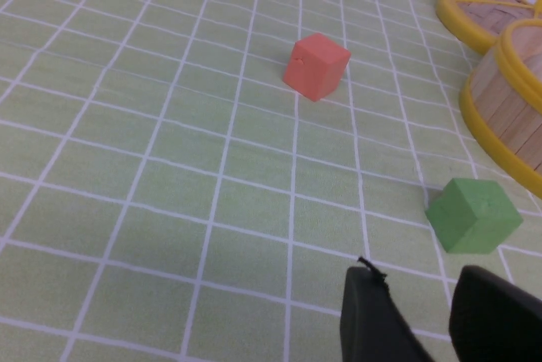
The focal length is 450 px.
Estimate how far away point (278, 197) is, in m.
0.283
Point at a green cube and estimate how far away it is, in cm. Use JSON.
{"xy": [472, 214], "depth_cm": 26.9}
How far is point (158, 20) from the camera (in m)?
0.398
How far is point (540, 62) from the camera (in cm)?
38.7
